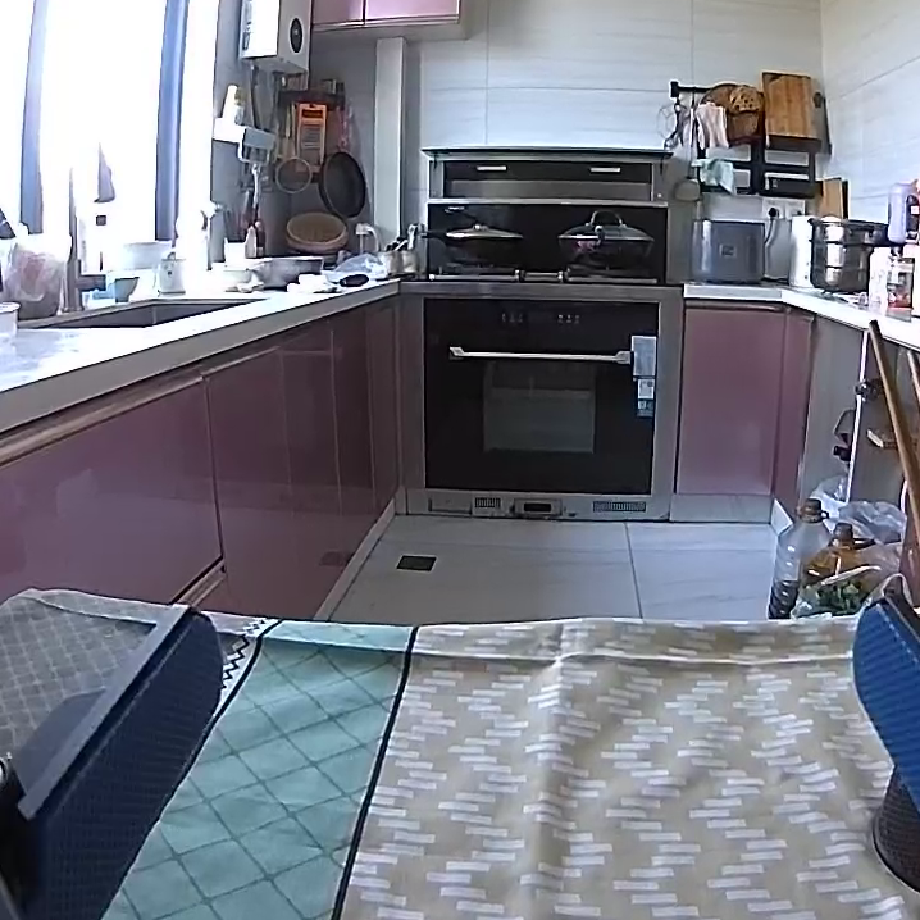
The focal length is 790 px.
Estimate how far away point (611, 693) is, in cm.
37.4
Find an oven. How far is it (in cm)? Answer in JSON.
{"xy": [547, 402], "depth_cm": 255.0}
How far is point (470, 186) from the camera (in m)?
2.879
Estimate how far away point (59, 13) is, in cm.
156.3
